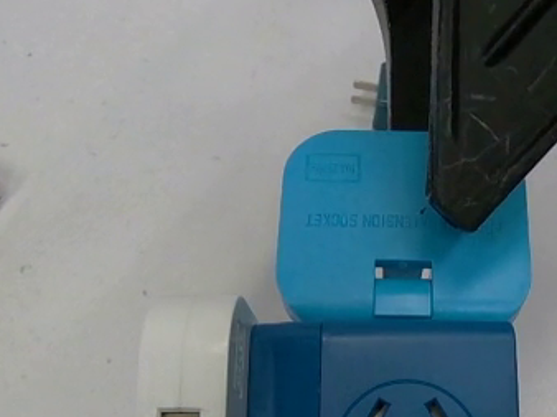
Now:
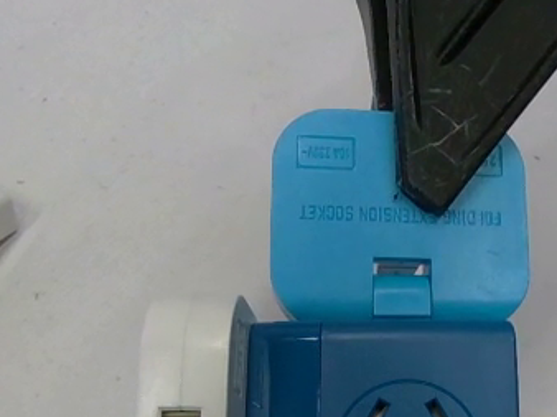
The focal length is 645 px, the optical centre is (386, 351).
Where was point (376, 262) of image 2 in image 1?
moved
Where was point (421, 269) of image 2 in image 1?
moved
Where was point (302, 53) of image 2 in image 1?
[306, 15]
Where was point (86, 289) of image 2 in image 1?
[75, 263]
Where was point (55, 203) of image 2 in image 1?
[41, 169]
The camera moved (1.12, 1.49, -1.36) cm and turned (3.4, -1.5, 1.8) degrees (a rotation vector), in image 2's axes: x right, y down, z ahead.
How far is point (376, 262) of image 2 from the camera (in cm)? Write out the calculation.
Match in image 1: it moved, so can't triangulate
Depth ≈ 15.5 cm
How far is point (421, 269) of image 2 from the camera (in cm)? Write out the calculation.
Match in image 1: it moved, so can't triangulate
Depth ≈ 15.7 cm
